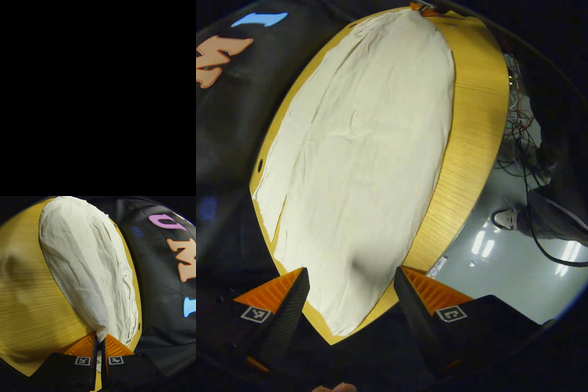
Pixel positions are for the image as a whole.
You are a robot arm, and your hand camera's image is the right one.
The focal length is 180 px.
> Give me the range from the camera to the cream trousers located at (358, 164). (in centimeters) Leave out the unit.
18.4
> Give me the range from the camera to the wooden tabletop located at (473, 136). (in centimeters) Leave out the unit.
12.3
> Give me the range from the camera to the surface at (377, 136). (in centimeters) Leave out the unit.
17.4
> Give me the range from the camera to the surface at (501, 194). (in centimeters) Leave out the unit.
81.4
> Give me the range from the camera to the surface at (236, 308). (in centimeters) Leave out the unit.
4.4
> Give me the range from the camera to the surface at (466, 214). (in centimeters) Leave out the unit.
12.2
